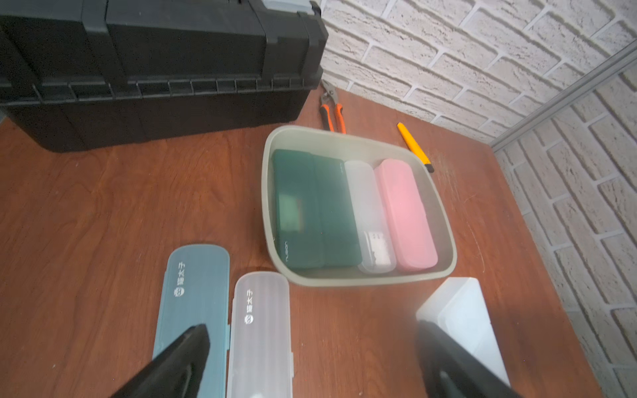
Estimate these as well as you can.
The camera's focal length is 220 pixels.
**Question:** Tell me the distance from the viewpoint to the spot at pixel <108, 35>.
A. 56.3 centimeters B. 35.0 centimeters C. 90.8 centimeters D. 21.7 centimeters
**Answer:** D.

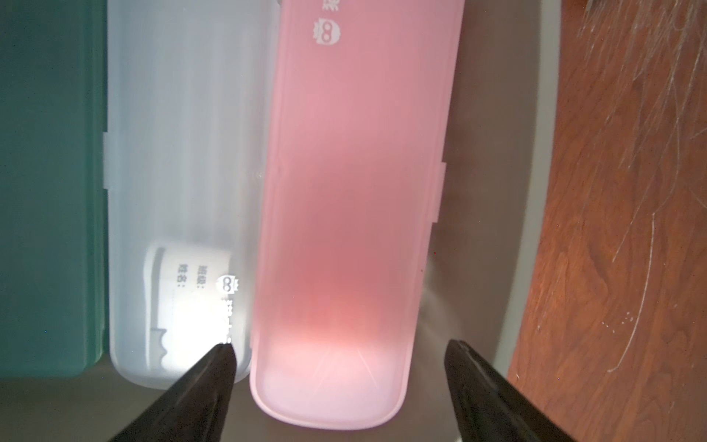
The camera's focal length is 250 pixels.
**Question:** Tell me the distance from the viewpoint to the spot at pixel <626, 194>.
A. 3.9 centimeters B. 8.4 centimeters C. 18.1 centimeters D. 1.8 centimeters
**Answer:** C.

